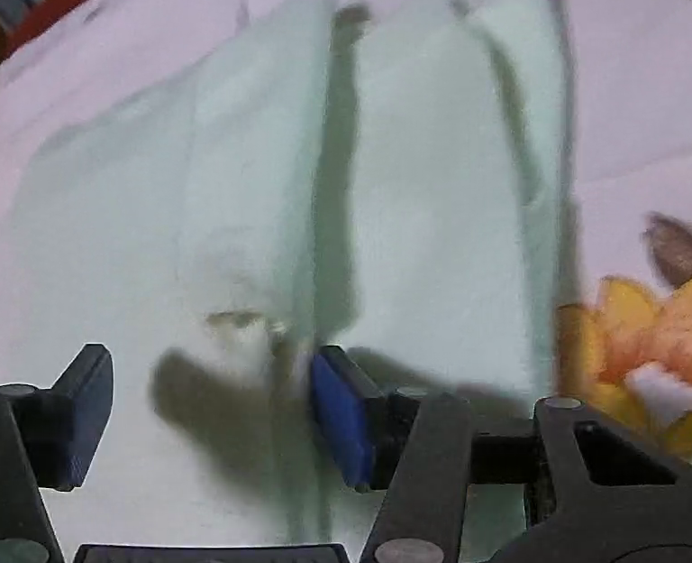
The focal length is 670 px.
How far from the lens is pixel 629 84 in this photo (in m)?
0.171

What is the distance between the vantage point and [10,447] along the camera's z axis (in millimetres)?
74

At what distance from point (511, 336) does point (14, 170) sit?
12.51 inches

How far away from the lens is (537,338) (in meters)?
0.142

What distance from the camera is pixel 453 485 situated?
7.6 cm

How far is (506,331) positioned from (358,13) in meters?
0.163

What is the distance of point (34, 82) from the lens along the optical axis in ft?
1.364

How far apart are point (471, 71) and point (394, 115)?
28 mm

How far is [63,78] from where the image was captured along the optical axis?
15.28 inches

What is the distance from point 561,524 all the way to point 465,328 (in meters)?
0.079

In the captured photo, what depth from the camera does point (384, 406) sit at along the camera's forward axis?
10.1 cm

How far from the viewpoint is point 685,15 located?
171 millimetres

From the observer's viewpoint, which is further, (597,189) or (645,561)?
(597,189)

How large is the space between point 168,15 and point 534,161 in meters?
0.257

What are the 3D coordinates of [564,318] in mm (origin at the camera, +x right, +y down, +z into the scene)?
(51, 9, 151)

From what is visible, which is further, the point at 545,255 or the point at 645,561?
the point at 545,255

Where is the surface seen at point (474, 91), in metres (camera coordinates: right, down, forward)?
(0.038, -0.053, 0.186)

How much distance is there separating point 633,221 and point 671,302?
0.078 ft

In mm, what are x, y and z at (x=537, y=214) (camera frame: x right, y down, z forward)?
(49, -16, 165)

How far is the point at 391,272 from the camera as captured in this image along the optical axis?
0.158m
